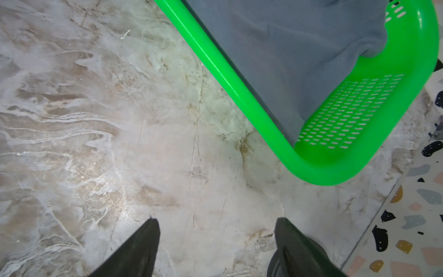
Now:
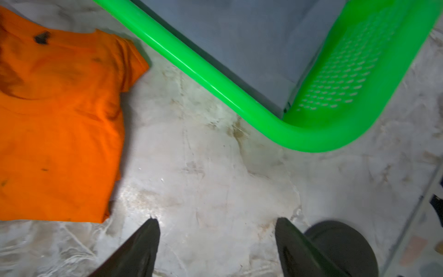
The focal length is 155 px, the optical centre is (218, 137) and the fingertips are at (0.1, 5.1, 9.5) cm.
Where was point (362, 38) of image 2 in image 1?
[357, 96]
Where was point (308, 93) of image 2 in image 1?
[308, 128]
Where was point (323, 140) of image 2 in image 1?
[324, 176]
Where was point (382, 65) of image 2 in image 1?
[372, 126]
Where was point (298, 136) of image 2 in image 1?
[305, 167]
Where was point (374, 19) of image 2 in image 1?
[367, 84]
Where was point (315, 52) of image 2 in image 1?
[324, 99]
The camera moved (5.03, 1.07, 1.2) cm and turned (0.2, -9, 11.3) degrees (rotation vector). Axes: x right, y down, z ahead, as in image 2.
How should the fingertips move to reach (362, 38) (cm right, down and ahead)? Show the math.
In image 1: (357, 96)
Lens distortion: small
With the camera's turn undone = (357, 96) rotated by (-0.2, 9, -11.3) degrees = (395, 56)
Parallax in x = 395 − 362 = 33 px
Pixels from centre = 395 − 218 = 177 px
Depth = (focal length × move right − pixels from centre × move ahead) / parallax = (155 × 5.03 − 177 × 1.2) / 33 = (779.65 − 212.4) / 33 = 567.25 / 33 = 17.2 cm
Right of the camera ≈ 16.0 cm
Down from the camera ≈ -10.3 cm
From the fingertips = (right, down, depth) − fingertips = (16.0, -10.3, 17.2) − (0.1, 5.1, 9.5) = (15.9, -15.4, 7.7) cm
Would closing now pinch that exact spot? no
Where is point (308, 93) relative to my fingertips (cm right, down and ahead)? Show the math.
In image 1: (308, 128)
Lens distortion: small
With the camera's turn undone = (308, 128) rotated by (-0.2, 9, -11.3) degrees = (340, 106)
Parallax in x = 340 − 308 = 32 px
Pixels from centre = 340 − 218 = 122 px
Depth = (focal length × move right − pixels from centre × move ahead) / parallax = (155 × 5.03 − 122 × 1.2) / 32 = (779.65 − 146.4) / 32 = 633.25 / 32 = 19.8 cm
Right of the camera ≈ 11.5 cm
Down from the camera ≈ -5.3 cm
From the fingertips = (right, down, depth) − fingertips = (11.5, -5.3, 19.8) − (0.1, 5.1, 9.5) = (11.4, -10.4, 10.3) cm
Would closing now pinch that exact spot? no
